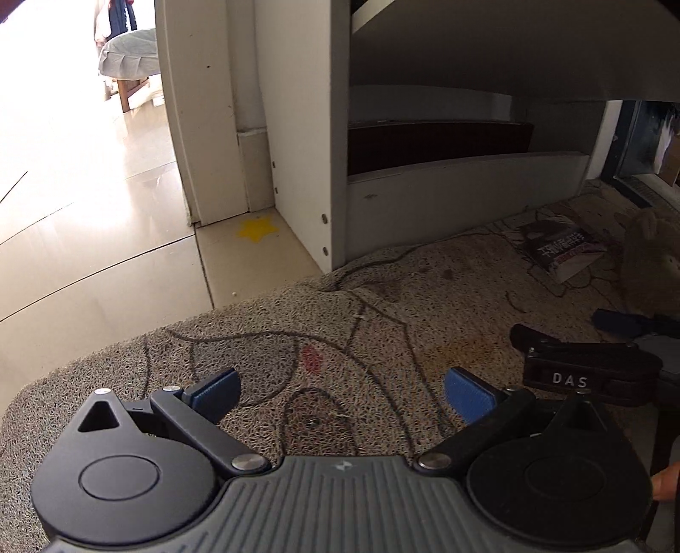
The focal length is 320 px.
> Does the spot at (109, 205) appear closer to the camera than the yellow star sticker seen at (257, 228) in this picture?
no
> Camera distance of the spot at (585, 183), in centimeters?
47.9 centimeters
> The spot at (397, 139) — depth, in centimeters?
35.4 centimeters
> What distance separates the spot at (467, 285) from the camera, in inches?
10.4 inches
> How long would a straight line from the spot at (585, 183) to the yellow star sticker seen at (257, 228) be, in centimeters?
62.6 centimeters
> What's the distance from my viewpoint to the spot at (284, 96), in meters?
0.223 meters
